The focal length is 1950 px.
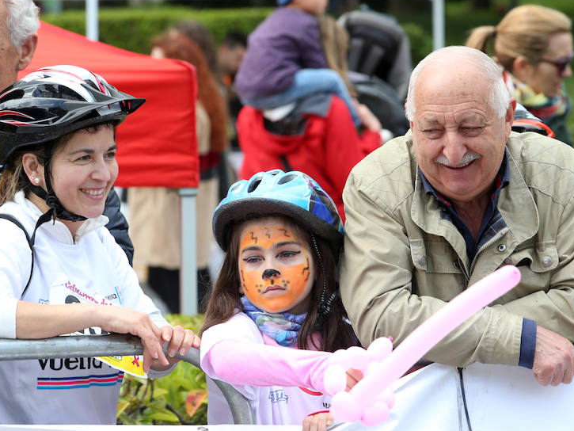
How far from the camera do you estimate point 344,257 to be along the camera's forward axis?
5866mm

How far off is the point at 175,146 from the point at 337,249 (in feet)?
13.9

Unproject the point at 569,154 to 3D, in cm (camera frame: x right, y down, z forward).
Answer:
(85, -19, 589)

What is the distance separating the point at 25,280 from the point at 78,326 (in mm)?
583

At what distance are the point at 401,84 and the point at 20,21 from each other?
1138cm

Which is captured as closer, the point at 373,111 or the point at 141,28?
the point at 373,111

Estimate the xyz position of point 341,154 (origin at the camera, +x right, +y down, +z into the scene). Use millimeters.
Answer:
(376, -416, 13389)

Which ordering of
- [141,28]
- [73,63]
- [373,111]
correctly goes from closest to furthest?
[73,63] → [373,111] → [141,28]

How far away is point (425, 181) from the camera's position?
5.75 metres

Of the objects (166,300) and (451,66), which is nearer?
(451,66)

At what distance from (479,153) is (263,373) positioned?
948 millimetres

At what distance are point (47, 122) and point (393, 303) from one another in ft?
4.03

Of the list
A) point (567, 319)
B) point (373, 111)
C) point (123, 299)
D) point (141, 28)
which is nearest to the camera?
point (567, 319)

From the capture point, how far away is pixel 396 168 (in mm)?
5864

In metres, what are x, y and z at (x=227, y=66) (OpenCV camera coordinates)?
(-0.77, -1.94, 25.24)

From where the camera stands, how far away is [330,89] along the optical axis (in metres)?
13.4

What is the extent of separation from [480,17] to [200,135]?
32160 millimetres

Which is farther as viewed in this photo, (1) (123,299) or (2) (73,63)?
(2) (73,63)

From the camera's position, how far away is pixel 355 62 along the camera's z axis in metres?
18.4

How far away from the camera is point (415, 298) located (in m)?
5.46

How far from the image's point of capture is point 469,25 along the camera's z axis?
46.2 m

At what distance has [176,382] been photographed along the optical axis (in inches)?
350

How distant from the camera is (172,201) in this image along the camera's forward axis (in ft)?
56.2
